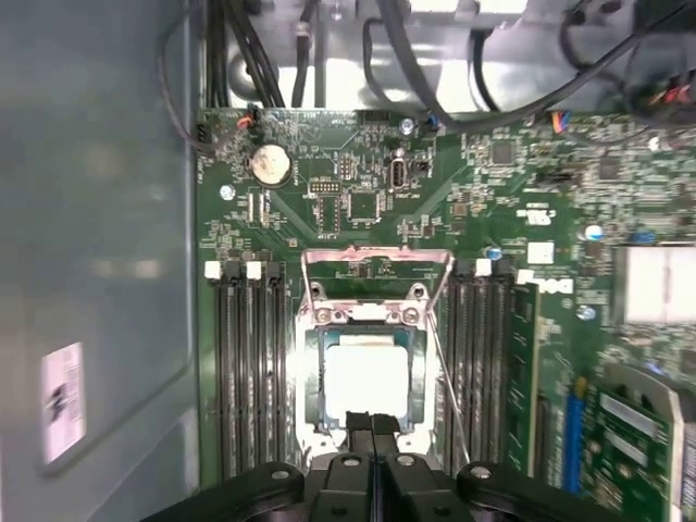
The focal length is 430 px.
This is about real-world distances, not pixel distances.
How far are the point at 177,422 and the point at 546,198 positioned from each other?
0.745 ft

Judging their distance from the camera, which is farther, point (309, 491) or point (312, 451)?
point (312, 451)

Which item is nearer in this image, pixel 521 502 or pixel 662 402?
pixel 521 502

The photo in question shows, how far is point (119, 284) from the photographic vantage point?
15.5 cm

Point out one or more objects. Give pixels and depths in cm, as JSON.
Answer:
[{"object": "cpu", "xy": [367, 375], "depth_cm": 23.0}, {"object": "socket", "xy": [310, 381], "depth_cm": 23.5}, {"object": "green motherboard", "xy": [327, 196], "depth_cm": 23.2}]

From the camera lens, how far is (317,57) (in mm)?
241

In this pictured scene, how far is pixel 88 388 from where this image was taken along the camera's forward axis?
0.448 ft

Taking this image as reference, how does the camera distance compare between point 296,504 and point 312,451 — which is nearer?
point 296,504

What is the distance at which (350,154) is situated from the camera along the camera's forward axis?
23.1 centimetres

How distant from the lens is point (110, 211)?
5.85 inches

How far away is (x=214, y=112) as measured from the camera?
0.750 feet

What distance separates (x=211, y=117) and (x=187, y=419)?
0.162 meters

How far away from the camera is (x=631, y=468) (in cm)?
19.0

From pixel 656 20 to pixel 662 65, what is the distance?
0.074 m

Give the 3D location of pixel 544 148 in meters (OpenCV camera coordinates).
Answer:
(0.107, -0.064, 0.232)

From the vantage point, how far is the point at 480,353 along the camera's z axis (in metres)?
0.236

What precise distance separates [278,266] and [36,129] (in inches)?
4.88

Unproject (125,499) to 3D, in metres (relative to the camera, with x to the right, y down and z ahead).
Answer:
(-0.086, 0.090, 0.164)
